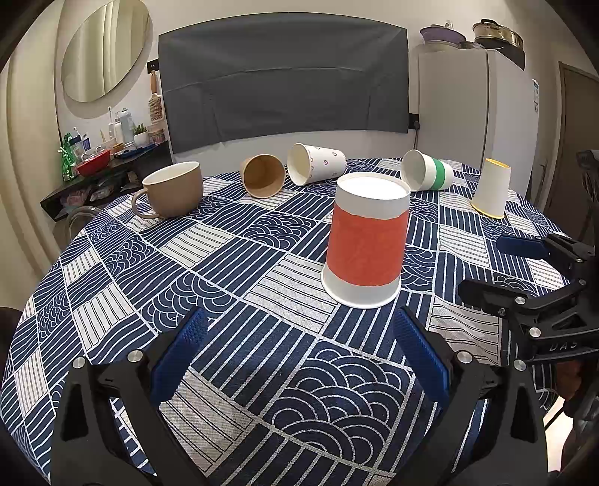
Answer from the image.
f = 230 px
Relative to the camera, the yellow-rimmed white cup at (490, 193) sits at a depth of 27cm.
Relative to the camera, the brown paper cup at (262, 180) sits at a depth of 38cm.
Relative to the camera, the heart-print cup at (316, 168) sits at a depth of 36cm.
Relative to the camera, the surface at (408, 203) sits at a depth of 14cm.
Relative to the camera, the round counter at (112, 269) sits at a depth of 22cm.
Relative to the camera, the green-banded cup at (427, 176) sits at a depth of 33cm.
